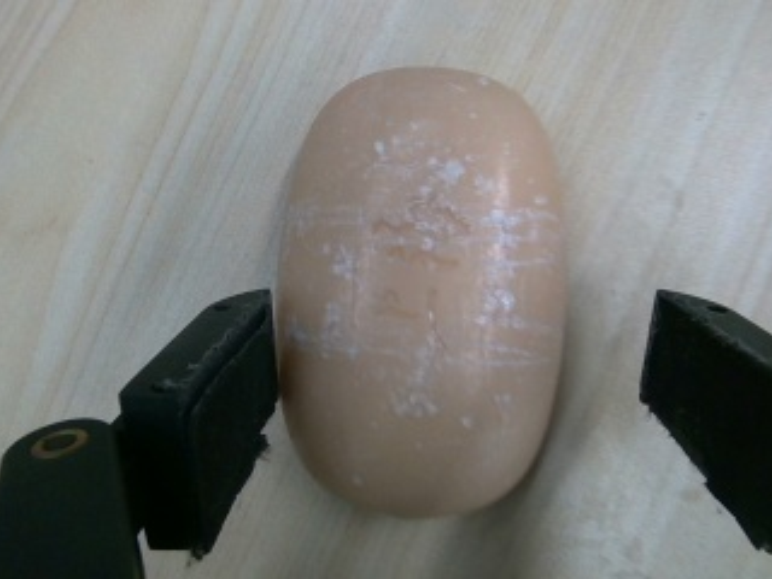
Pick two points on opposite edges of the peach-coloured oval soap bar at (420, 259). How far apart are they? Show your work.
Physical span ≈ 8.9 cm
Edge pixels: (420, 68), (420, 515)
Span in the image = 515 − 68 = 447 px
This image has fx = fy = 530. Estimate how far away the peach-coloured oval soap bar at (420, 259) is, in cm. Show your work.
Distance = focal length × physical span / span in the image = 530 × 8.9 / 447 = 10.6 cm
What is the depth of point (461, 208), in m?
0.10
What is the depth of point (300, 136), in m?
0.13
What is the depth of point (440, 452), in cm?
9.7
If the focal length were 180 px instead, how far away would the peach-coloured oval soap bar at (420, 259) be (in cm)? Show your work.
Distance = focal length × physical span / span in the image = 180 × 8.9 / 447 = 3.6 cm
